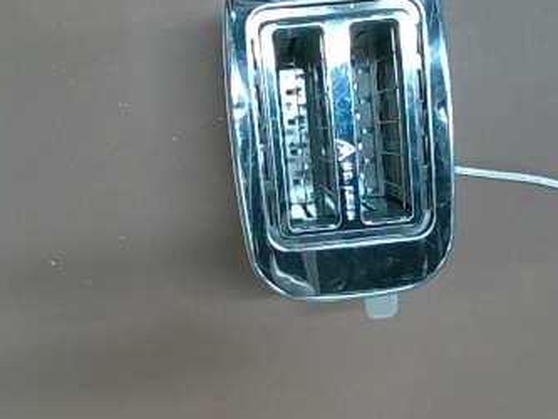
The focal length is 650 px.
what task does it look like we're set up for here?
probably making toast

Next, the distance between the spot at pixel <364, 101> and the toaster located at <339, 144>.
approx 11 centimetres

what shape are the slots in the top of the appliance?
long rounded rectangles

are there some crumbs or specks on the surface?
yes, a few small ones

Tell me how far into the scene the toaster located at <339, 144> sits, measured from the camera.
Maybe 45 centimetres.

Estimate depth: the spot at pixel <36, 29>.
Maybe 61 centimetres.

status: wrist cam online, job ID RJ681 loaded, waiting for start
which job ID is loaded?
RJ681

